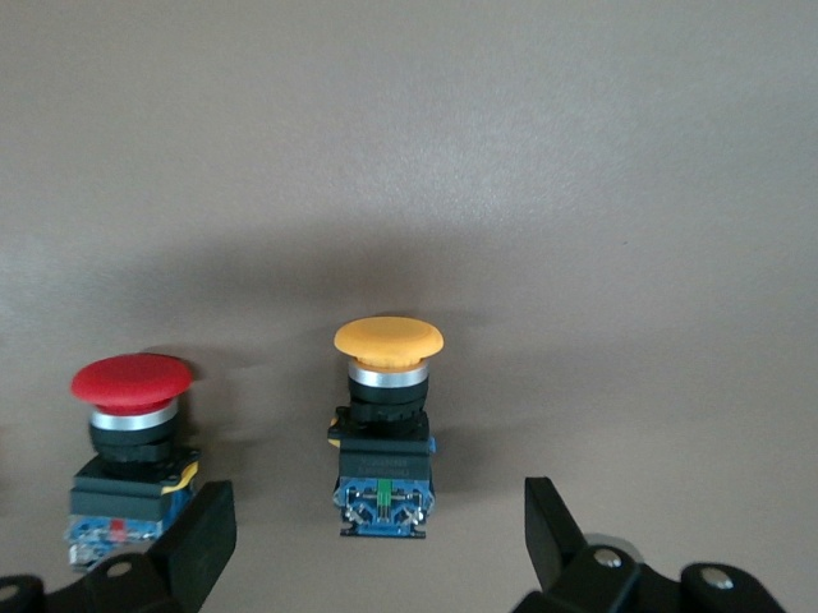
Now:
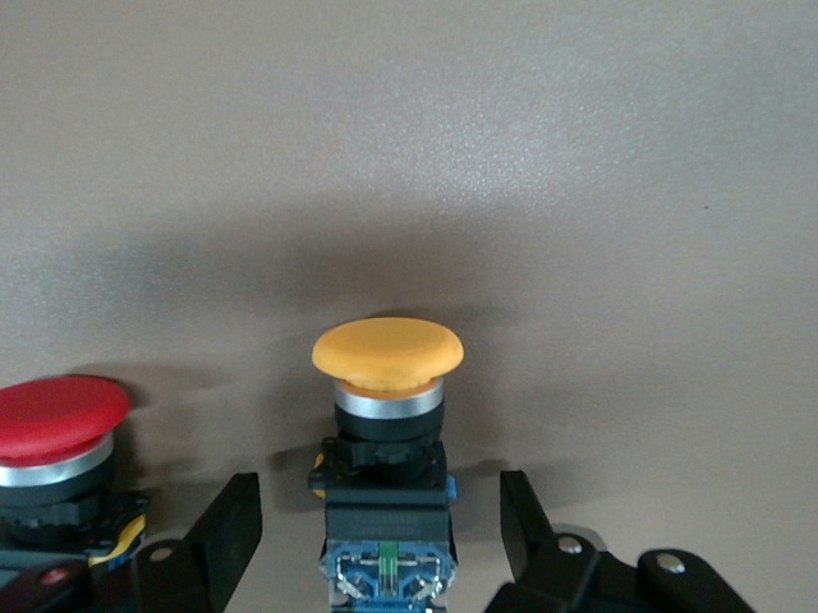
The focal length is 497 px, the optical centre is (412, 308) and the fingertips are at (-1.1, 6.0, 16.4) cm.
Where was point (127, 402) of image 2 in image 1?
[188, 375]
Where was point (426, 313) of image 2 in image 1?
[418, 314]
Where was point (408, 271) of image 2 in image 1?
[405, 282]
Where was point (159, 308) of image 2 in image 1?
[214, 304]
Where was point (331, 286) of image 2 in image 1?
[347, 292]
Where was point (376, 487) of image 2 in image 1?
[377, 439]
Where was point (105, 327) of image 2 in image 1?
[172, 318]
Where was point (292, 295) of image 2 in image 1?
[316, 298]
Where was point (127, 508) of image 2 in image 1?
[184, 457]
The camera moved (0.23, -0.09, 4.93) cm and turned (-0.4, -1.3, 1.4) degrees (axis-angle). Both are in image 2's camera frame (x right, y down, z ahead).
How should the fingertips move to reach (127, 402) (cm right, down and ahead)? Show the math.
Same point in image 1: (188, 375)
Lens distortion: small
Corrected for the turn = (188, 375) rotated by (0.4, 1.3, -1.4) degrees = (203, 376)
Parallax in x = 203 - 127 = 76 px
Pixels from centre = 203 - 412 = -209 px
Depth = (focal length * move right - pixels from centre * move ahead) / parallax = (497 * 0.23 - (-209) * 4.93) / 76 = (114.31 - (-1030.37)) / 76 = 1144.68 / 76 = 15.1 cm
Right of the camera = (x - centre x) * depth / focal length = (127 - 412) * 15.1 / 497 = -8.7 cm
Down from the camera = (y - centre y) * depth / focal length = (402 - 308) * 15.1 / 497 = 2.9 cm
Offset = (right, down, depth) - fingertips = (-8.7, 2.9, 15.1) - (-1.1, 6.0, 16.4) = (-7.6, -3.1, -1.3) cm
Between the fingers? no
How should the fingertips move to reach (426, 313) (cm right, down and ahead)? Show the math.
Same point in image 1: (418, 314)
Lens distortion: small
Corrected for the turn = (418, 314) rotated by (0.4, 1.3, -1.4) degrees = (429, 310)
Parallax in x = 429 - 426 = 3 px, too small to triangulate
Estimated depth ≈ 14.9 cm
Right of the camera = (x - centre x) * depth / focal length = (426 - 412) * 14.9 / 497 = 0.4 cm
Down from the camera = (y - centre y) * depth / focal length = (313 - 308) * 14.9 / 497 = 0.1 cm
Offset = (right, down, depth) - fingertips = (0.4, 0.1, 14.9) - (-1.1, 6.0, 16.4) = (1.5, -5.9, -1.5) cm
Between the fingers? no
